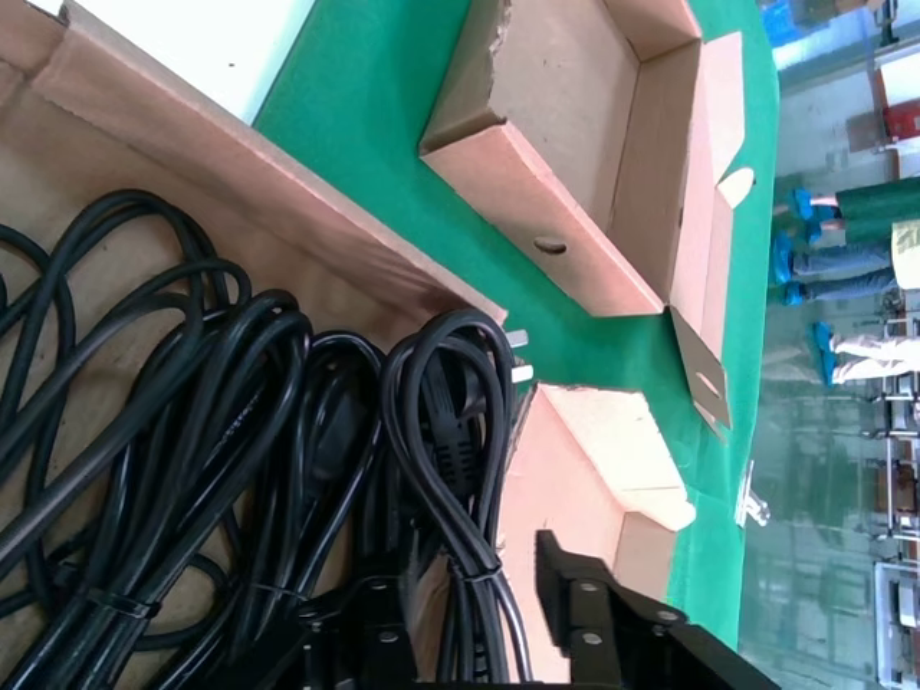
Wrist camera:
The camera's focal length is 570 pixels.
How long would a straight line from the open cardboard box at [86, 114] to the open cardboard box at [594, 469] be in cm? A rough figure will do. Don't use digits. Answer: thirty centimetres
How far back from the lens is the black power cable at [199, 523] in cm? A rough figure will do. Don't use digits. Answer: sixteen centimetres
